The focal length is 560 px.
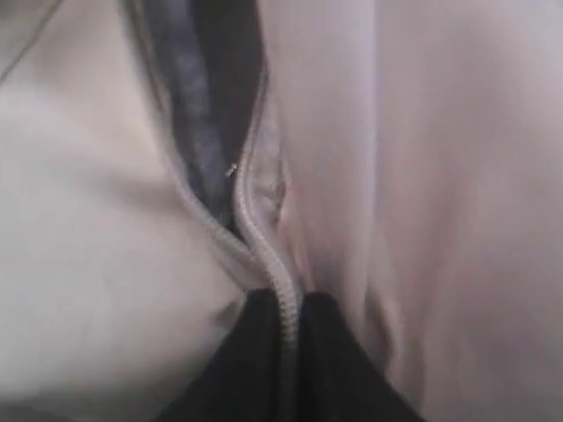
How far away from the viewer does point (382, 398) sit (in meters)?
0.080

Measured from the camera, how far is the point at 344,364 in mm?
89

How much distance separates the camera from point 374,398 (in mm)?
80

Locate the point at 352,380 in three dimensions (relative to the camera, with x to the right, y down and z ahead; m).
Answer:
(0.011, 0.025, 0.085)

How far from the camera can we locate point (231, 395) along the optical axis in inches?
3.12

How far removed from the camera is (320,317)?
10.5 centimetres

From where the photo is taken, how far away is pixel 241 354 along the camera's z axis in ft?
0.298

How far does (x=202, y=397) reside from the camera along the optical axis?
0.258 feet

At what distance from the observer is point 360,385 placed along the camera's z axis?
8.4 cm

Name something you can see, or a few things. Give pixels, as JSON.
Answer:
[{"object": "pale grey zipper", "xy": [267, 247]}]
